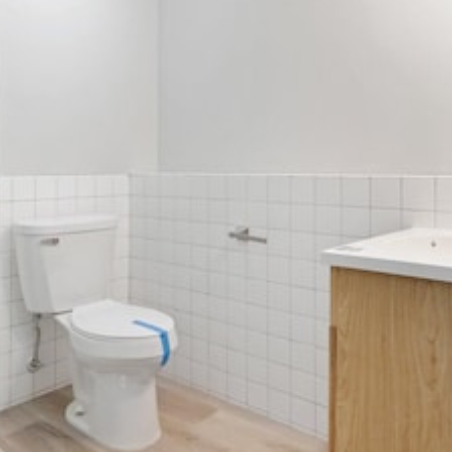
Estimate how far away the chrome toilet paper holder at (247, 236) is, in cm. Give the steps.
Opposite edges: (227, 234), (266, 238)
Real size ≈ 16.9 cm
Size in the image = √((266 - 227)² + (238 - 234)²) = 39 px
Focal length ≈ 470 px
Distance from the camera = focal length · real size / size in the image = 470 · 16.9 / 39 = 203.7 cm
